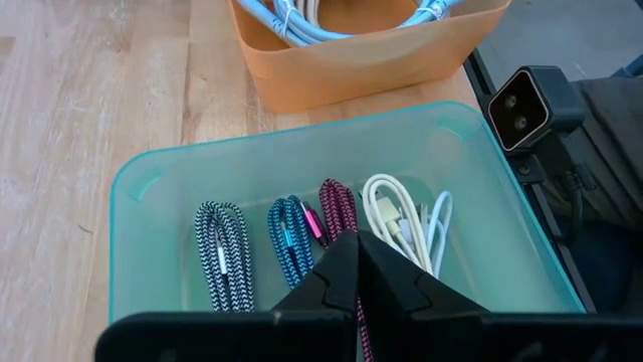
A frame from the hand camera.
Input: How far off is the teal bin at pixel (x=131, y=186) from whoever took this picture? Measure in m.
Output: Roughly 0.154 m from the viewpoint.
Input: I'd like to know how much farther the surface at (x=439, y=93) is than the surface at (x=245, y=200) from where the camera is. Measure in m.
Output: Close to 0.060 m.
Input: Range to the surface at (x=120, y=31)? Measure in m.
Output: I'd estimate 0.281 m.
